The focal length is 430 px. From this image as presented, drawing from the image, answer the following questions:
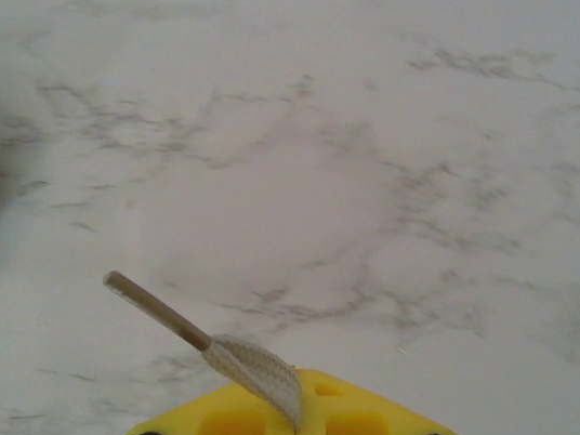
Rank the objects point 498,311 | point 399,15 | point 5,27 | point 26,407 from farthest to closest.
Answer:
point 399,15, point 5,27, point 498,311, point 26,407

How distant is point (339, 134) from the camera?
0.238 metres

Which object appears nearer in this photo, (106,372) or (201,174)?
(106,372)

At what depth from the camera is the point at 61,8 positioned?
0.809 feet

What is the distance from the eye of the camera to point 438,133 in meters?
0.245

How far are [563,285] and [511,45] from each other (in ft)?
0.505

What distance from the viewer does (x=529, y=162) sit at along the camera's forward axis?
245mm

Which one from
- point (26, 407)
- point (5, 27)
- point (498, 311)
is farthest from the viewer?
point (5, 27)

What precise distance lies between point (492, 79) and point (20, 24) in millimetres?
278

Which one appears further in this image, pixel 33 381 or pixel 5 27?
pixel 5 27

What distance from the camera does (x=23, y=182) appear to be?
0.211 metres

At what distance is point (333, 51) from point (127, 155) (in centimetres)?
13.4

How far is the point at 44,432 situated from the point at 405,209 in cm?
19.7

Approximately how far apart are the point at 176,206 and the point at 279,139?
66 millimetres

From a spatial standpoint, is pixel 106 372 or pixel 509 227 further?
pixel 509 227

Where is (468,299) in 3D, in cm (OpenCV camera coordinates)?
(9.1, 4.2, 21.5)

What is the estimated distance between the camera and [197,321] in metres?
0.198

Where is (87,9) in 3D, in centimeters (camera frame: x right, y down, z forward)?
(-11.7, -12.1, 24.8)

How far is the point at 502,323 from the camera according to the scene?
0.213m

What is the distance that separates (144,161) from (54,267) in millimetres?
67

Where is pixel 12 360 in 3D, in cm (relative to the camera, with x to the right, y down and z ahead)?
(-12.2, 6.3, 18.5)

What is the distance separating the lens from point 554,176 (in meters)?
0.244

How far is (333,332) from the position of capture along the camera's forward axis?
203 mm
